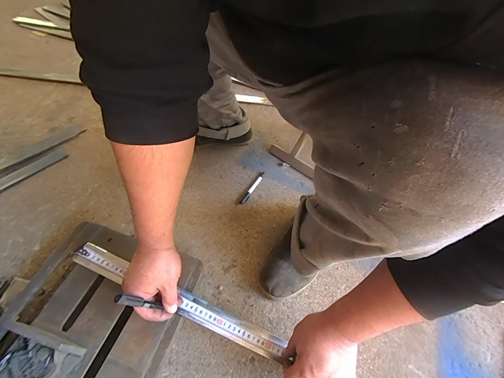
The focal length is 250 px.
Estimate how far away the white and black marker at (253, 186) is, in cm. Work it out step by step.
Edge pixels: (263, 171), (240, 204)
Physical size across the view ~ 11.5 cm
Apparent size = sqrt((263 - 240)**2 + (204 - 171)**2) = 40 px
Depth = focal length * physical size / apparent size = 250 * 11.5 / 40 = 71.9 cm
